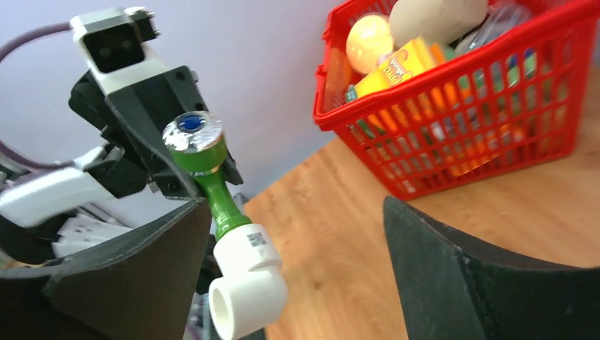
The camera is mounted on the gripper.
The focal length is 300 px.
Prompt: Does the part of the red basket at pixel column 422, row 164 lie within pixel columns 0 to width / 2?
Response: No

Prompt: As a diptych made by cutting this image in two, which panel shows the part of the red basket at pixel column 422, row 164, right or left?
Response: Right

